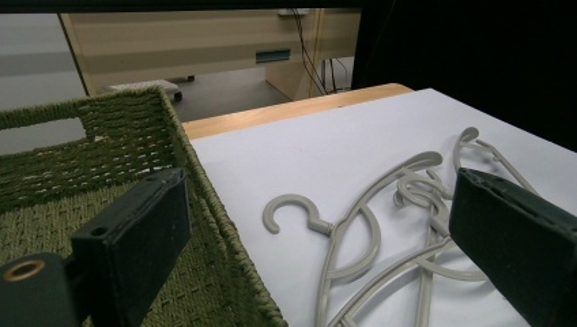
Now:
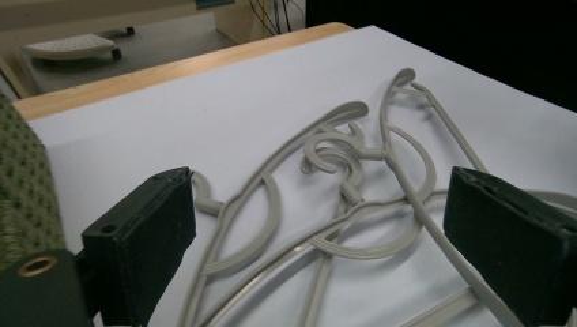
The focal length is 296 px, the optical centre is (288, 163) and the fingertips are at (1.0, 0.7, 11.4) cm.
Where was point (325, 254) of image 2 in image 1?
[427, 272]
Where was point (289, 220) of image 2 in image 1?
[386, 244]
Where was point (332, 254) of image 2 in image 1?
[433, 272]
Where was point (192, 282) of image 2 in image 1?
[319, 284]
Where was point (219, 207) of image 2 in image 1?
[331, 228]
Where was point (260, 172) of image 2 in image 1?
[358, 203]
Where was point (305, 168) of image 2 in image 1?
[398, 201]
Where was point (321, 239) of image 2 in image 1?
[423, 259]
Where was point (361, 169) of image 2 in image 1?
[445, 207]
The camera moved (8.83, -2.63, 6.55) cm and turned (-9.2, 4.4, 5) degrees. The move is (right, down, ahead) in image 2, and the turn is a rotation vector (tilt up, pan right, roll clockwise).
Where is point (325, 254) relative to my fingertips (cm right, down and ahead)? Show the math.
Same point in image 1: (427, 272)
Lens distortion: small
With the camera's turn undone = (427, 272) rotated by (9.2, -4.4, -5) degrees = (401, 208)
Shift in x = 401 - 325 = 76 px
Pixels from centre = 401 - 288 = 113 px
Depth = (focal length × move right - pixels from centre × move ahead) / shift = (296 × 8.83 - 113 × 6.55) / 76 = (2613.68 - 740.15) / 76 = 1873.53 / 76 = 24.7 cm
Right of the camera = (x - centre x) × depth / focal length = (325 - 288) × 24.7 / 296 = 3.1 cm
Down from the camera = (y - centre y) × depth / focal length = (254 - 163) × 24.7 / 296 = 7.6 cm
Offset = (right, down, depth) - fingertips = (3.1, 7.6, 24.7) - (1.0, 0.7, 11.4) = (2.1, 6.9, 13.3) cm
Would closing now pinch that exact spot? no
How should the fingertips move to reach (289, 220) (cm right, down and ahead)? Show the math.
Same point in image 1: (386, 244)
Lens distortion: small
With the camera's turn undone = (386, 244) rotated by (9.2, -4.4, -5) degrees = (363, 186)
Shift in x = 363 - 289 = 74 px
Pixels from centre = 363 - 288 = 75 px
Depth = (focal length × move right - pixels from centre × move ahead) / shift = (296 × 8.83 - 75 × 6.55) / 74 = (2613.68 - 491.25) / 74 = 2122.43 / 74 = 28.7 cm
Right of the camera = (x - centre x) × depth / focal length = (289 - 288) × 28.7 / 296 = 0.1 cm
Down from the camera = (y - centre y) × depth / focal length = (220 - 163) × 28.7 / 296 = 5.5 cm
Offset = (right, down, depth) - fingertips = (0.1, 5.5, 28.7) - (1.0, 0.7, 11.4) = (-0.9, 4.8, 17.3) cm
Would closing now pinch that exact spot? no
